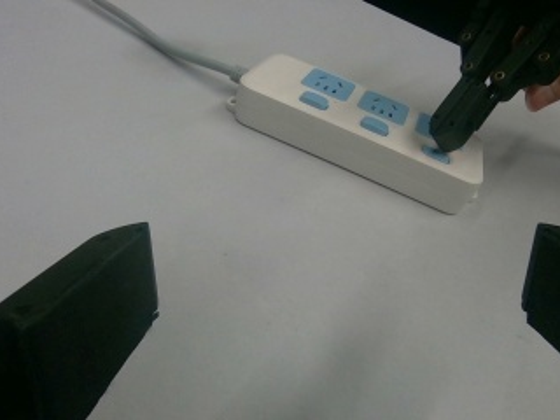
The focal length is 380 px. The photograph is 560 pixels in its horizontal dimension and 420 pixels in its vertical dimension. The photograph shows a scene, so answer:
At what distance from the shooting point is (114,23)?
328 millimetres

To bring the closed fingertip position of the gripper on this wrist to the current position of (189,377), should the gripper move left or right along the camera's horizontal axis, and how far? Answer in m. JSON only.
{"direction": "left", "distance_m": 0.050}

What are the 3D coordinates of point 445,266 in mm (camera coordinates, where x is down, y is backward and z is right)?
(32, -206, 92)

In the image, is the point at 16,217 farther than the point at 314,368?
Yes

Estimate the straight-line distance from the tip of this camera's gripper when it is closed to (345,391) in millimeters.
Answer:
73

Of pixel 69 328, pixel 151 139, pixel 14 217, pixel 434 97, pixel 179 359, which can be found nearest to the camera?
pixel 69 328

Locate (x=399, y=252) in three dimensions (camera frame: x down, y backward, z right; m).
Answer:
(0.024, -0.207, 0.067)

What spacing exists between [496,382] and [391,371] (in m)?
0.050

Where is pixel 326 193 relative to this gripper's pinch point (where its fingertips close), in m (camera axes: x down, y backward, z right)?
(-0.018, -0.117, 0.011)

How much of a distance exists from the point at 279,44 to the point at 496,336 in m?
0.313

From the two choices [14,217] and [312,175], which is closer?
[14,217]

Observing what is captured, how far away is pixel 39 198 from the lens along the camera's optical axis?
0.185m

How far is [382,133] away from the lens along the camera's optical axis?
0.235 metres

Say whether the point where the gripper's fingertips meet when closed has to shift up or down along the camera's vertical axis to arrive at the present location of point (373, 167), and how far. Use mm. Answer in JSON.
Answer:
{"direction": "up", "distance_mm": 35}

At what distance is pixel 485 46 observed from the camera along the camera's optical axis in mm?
215

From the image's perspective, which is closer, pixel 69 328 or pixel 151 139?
pixel 69 328

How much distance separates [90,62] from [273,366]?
0.249 m

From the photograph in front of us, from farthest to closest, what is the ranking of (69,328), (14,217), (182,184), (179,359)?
(182,184) → (14,217) → (179,359) → (69,328)

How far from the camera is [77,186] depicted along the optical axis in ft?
0.640

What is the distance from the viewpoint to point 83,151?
0.213m

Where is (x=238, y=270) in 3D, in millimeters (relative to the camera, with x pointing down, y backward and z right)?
(28, -178, -19)

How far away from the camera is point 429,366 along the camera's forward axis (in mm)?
162

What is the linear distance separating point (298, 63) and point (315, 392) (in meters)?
0.227

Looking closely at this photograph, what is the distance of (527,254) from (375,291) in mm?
115

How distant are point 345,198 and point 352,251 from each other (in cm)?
4.1

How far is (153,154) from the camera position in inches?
8.75

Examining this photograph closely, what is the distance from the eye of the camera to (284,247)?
19.3 cm
